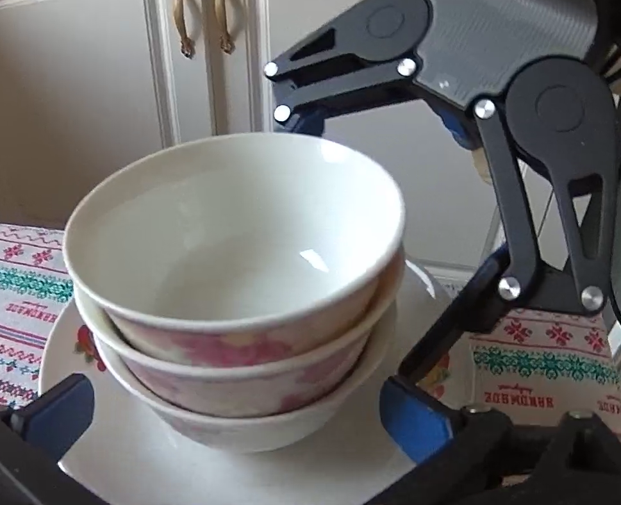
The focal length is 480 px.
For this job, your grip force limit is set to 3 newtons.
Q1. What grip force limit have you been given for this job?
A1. My grip force limit is 3 newtons.

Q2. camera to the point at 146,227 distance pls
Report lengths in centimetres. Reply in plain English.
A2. Depth: 16.3 centimeters.

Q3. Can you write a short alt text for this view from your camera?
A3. Black robot grippers near a stack of floral bowls on a white plate.

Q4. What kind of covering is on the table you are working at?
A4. The table has a light cloth printed with red, green and blue patterns.

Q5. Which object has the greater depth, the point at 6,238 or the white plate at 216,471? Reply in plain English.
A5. The farther one is the point at 6,238.

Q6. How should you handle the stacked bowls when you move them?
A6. Gently, keeping them level

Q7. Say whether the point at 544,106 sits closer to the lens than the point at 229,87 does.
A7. yep

